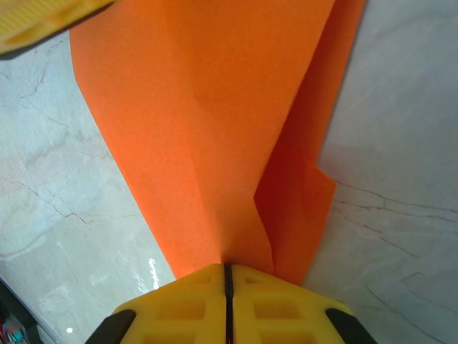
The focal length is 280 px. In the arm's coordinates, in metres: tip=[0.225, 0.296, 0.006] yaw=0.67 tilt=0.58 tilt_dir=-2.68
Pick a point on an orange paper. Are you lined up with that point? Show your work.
Orange paper: pixel (189, 84)
Going straight down, the gripper lands at: (232, 276)
Gap right in the image ≈ -0.011 m
Gap up in the image ≈ 0.061 m
Image right, in the arm's axes = (cos(yaw), sin(yaw)) = (cos(0.67), sin(0.67)) = (0.784, 0.621)
Image up, in the arm's axes = (-sin(yaw), cos(yaw)) = (-0.621, 0.784)
Move = gap right * image right + gap up * image up = -0.011 * (0.784, 0.621) + 0.061 * (-0.621, 0.784) = (-0.047, 0.041) m
Target = tip + move = (0.225, 0.296) + (-0.047, 0.041) = (0.178, 0.337) m
Length of the move = sqrt((-0.047)^2 + 0.041^2) = 0.062 m
Lined up (within 0.02 m)? 0.062 >= 0.02, so no
